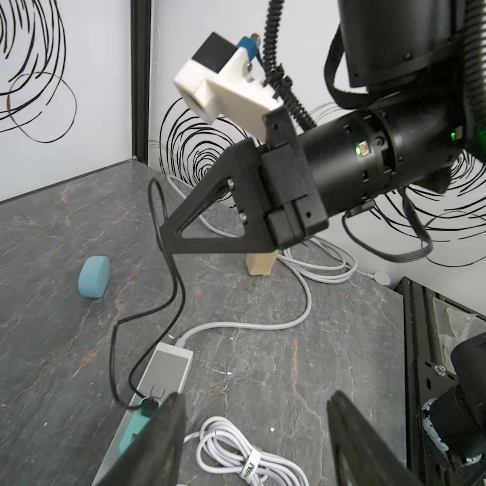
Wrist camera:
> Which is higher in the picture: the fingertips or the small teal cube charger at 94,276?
the small teal cube charger at 94,276
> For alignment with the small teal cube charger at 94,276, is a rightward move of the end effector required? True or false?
false
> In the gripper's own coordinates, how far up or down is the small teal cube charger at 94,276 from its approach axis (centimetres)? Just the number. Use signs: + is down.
10.7
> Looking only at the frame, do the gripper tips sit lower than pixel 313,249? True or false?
true
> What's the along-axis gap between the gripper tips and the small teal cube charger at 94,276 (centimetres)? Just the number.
24.3
